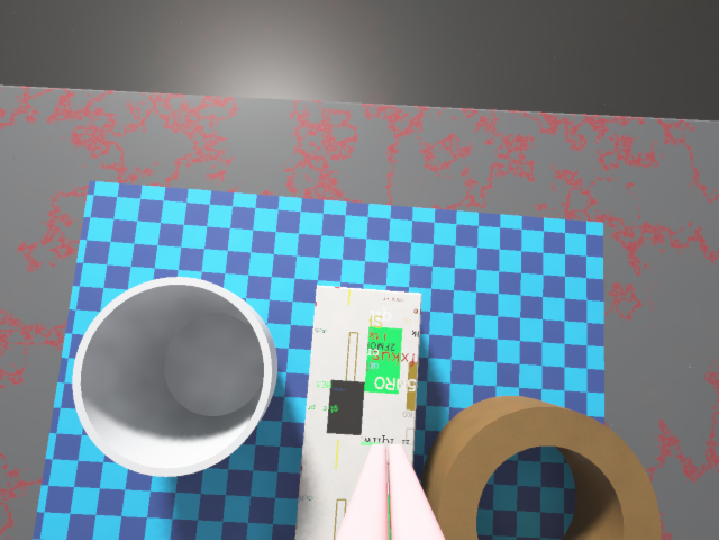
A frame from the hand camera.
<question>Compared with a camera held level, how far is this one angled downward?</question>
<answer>81°</answer>
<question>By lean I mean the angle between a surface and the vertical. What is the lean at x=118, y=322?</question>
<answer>2°</answer>
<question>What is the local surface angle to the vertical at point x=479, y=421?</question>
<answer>0°</answer>
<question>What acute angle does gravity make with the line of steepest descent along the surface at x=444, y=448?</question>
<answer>0°</answer>
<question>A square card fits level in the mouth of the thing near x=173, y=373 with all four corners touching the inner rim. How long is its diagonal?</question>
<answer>8 cm</answer>
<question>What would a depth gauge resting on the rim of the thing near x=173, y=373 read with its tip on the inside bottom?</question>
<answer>7 cm</answer>
